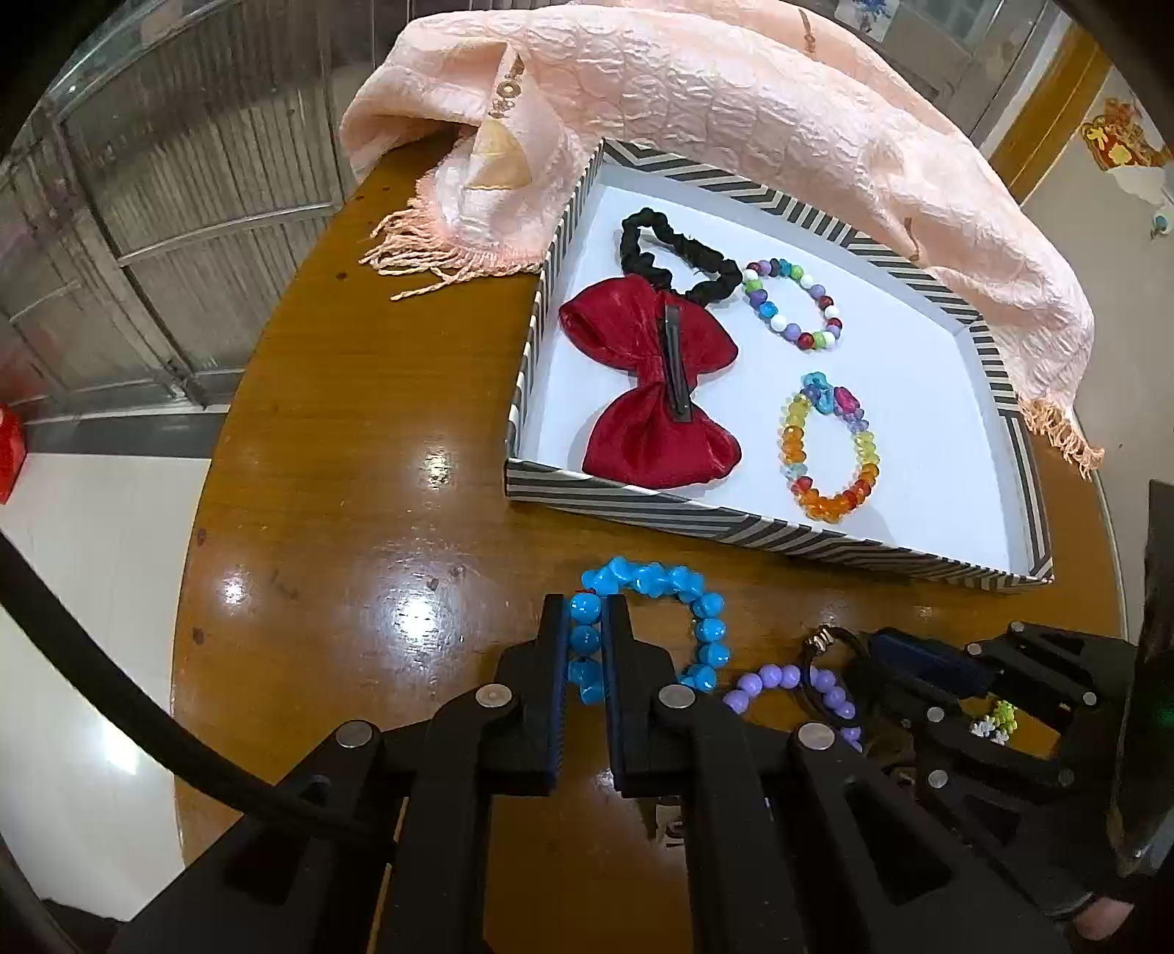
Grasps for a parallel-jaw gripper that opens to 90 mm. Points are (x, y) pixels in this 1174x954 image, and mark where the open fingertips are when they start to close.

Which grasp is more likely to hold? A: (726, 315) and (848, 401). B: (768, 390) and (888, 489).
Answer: B

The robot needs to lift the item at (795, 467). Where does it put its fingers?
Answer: [[768, 393], [885, 495]]

